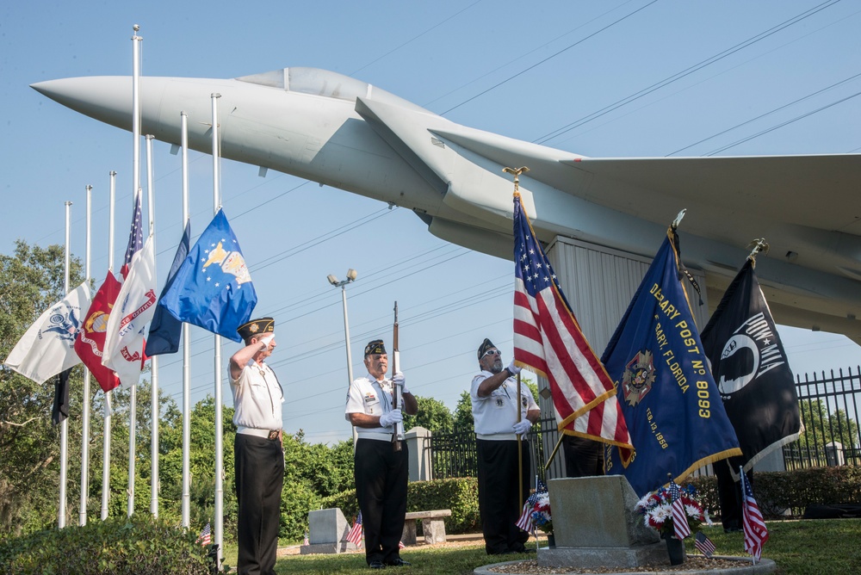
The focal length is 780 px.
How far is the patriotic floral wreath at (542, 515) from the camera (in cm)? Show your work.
Opposite edges: (541, 493), (546, 534)
Real size ~ 29.7 cm
Apparent size = sqrt((546 - 541)**2 + (534 - 493)**2) = 41 px
Depth = focal length * real size / apparent size = 780 * 29.7 / 41 = 565.0 cm
